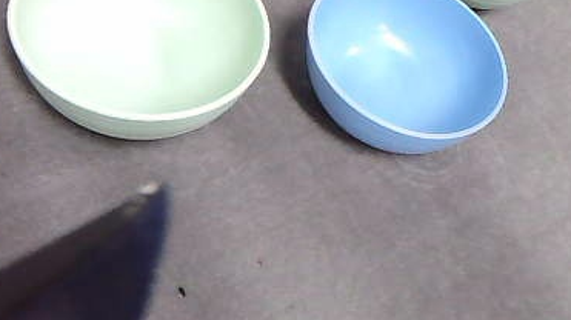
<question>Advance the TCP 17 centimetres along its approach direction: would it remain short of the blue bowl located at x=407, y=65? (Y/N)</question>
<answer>Y</answer>
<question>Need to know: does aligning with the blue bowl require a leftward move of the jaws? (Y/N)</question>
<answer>N</answer>
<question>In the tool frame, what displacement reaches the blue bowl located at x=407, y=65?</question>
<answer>right: 1.8 centimetres / down: 10.5 centimetres / forward: 36.0 centimetres</answer>
